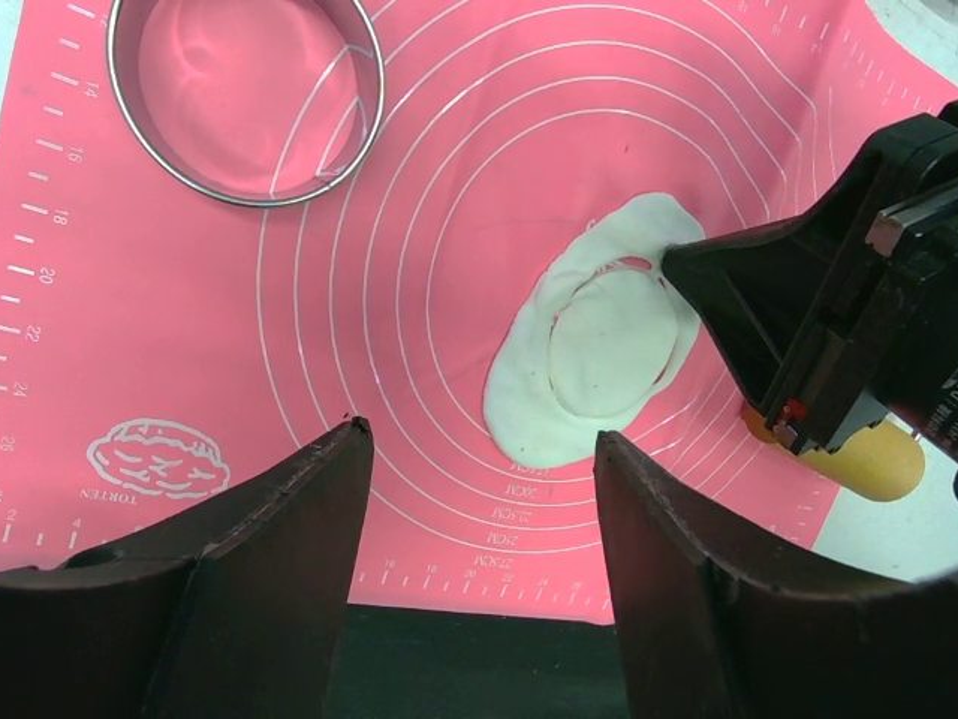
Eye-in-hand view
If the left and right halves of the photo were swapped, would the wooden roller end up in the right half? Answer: no
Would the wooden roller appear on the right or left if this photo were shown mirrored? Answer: left
